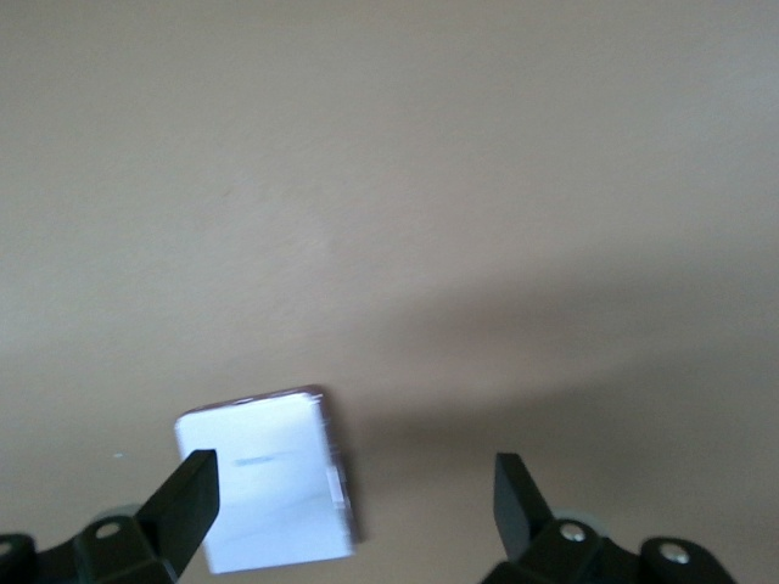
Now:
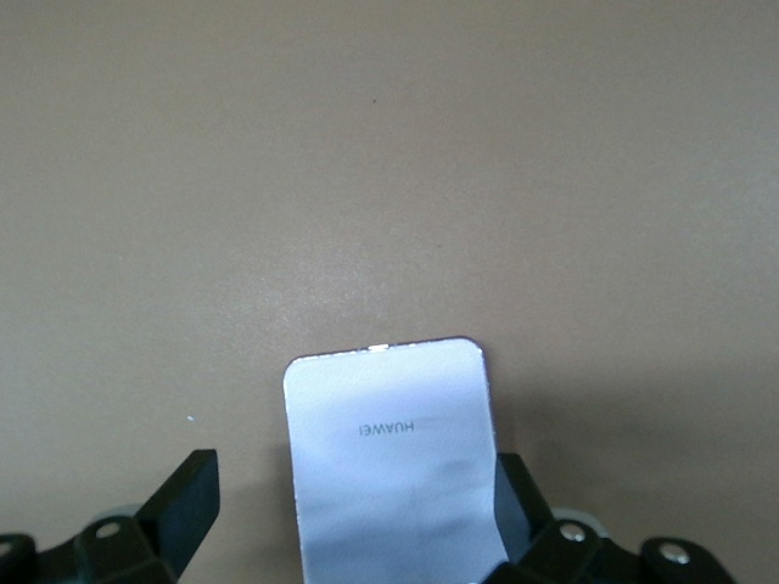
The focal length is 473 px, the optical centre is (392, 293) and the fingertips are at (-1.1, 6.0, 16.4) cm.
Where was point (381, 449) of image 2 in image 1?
[251, 475]
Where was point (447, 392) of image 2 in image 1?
[294, 433]
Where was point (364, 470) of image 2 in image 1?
[240, 490]
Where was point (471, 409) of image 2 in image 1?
[310, 445]
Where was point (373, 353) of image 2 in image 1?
[240, 407]
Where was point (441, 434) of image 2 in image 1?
[292, 464]
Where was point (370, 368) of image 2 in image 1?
[239, 418]
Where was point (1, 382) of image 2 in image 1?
out of view
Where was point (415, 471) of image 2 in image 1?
[276, 489]
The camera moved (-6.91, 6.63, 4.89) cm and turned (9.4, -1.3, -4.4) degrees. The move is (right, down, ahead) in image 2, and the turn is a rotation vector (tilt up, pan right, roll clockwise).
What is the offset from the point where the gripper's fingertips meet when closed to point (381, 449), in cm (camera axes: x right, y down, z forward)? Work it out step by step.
Match in image 1: (251, 475)
Lens distortion: small
Without the rotation = (251, 475) rotated by (-9.4, 1.3, 4.4) degrees = (234, 557)
Disparity in x = 234 - 381 = -147 px
Pixels from centre = 234 - 392 = -158 px
Depth = (focal length * move right - pixels from centre * move ahead) / disparity = (473 * (-6.91) - (-158) * 4.89) / (-147) = (-3268.43 - (-772.62)) / (-147) = -2495.81 / (-147) = 17.0 cm
Right of the camera = (x - centre x) * depth / focal length = (381 - 392) * 17.0 / 473 = -0.4 cm
Down from the camera = (y - centre y) * depth / focal length = (449 - 293) * 17.0 / 473 = 5.6 cm
From the fingertips = (right, down, depth) - fingertips = (-0.4, 5.6, 17.0) - (-1.1, 6.0, 16.4) = (0.7, -0.4, 0.6) cm
Between the fingers? maybe
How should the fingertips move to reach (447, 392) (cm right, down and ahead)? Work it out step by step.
Match in image 1: (294, 433)
Lens distortion: small
Without the rotation = (294, 433) rotated by (-9.4, 1.3, 4.4) degrees = (285, 513)
Disparity in x = 285 - 447 = -162 px
Pixels from centre = 285 - 392 = -107 px
Depth = (focal length * move right - pixels from centre * move ahead) / disparity = (473 * (-6.91) - (-107) * 4.89) / (-162) = (-3268.43 - (-523.23)) / (-162) = -2745.2 / (-162) = 16.9 cm
Right of the camera = (x - centre x) * depth / focal length = (447 - 392) * 16.9 / 473 = 2.0 cm
Down from the camera = (y - centre y) * depth / focal length = (392 - 293) * 16.9 / 473 = 3.5 cm
From the fingertips = (right, down, depth) - fingertips = (2.0, 3.5, 16.9) - (-1.1, 6.0, 16.4) = (3.1, -2.5, 0.5) cm
Between the fingers? no
